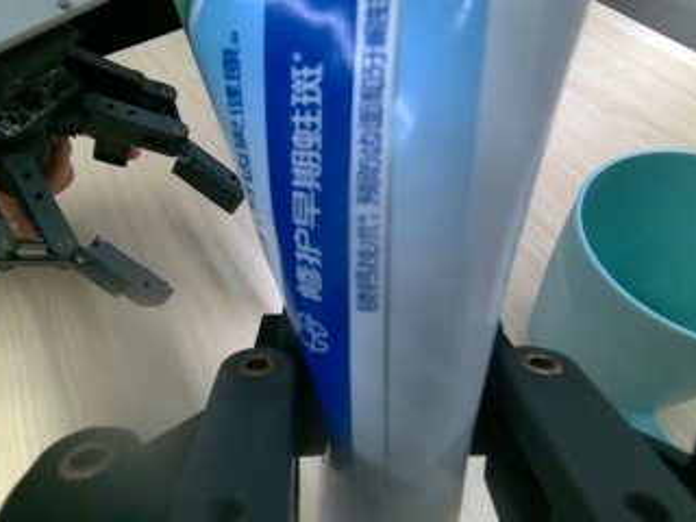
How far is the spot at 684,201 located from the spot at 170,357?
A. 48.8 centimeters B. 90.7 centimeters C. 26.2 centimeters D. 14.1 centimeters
C

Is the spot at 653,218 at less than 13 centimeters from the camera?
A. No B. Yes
A

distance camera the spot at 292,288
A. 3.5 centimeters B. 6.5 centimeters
B

